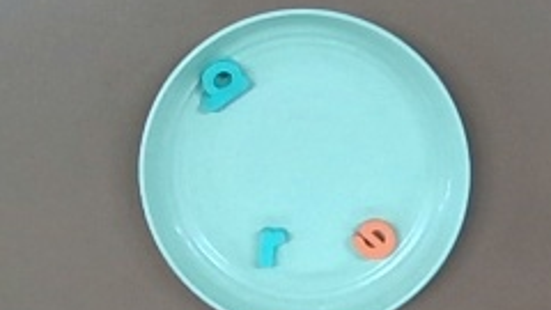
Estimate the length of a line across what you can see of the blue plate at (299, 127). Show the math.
Actual size ≈ 19.9 cm
Edges: (141, 172), (469, 172)
Size in pixels = 469 − 141 = 328 px
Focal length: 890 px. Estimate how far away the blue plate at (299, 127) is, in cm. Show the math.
Depth = focal length × actual size / size in pixels = 890 × 19.9 / 328 = 54.0 cm
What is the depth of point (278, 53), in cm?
53.4
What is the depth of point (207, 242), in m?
0.56
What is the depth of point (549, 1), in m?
0.53
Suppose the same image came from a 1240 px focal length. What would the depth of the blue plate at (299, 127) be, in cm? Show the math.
Depth = focal length × actual size / size in pixels = 1240 × 19.9 / 328 = 75.2 cm
